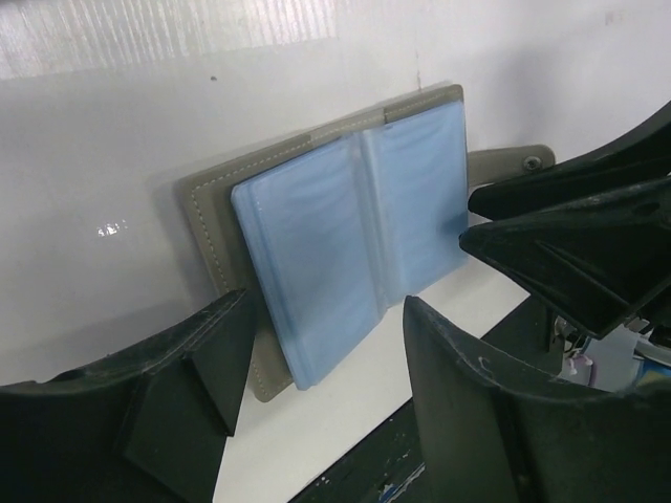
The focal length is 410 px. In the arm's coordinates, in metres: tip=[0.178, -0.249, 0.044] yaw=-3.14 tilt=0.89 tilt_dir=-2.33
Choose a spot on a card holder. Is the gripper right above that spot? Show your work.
Card holder: at (352, 225)
Where the gripper would land: (287, 280)
Offset right in the picture ≈ 0.036 m
Offset up in the picture ≈ 0.018 m
Picture right, in the arm's axes = (cos(yaw), sin(yaw)) = (cos(-3.14), sin(-3.14)) = (-1.000, -0.002)
Picture up, in the arm's axes = (-sin(yaw), cos(yaw)) = (0.002, -1.000)
Move = offset right · picture right + offset up · picture up = 0.036 · (-1.000, -0.002) + 0.018 · (0.002, -1.000) = (-0.036, -0.018) m
Goal = tip + move = (0.178, -0.249) + (-0.036, -0.018) = (0.142, -0.267) m
Length of the move = √((-0.036)² + (-0.018)²) = 0.040 m
Lined up (within 0.02 m)? 0.040 ≥ 0.02, so no
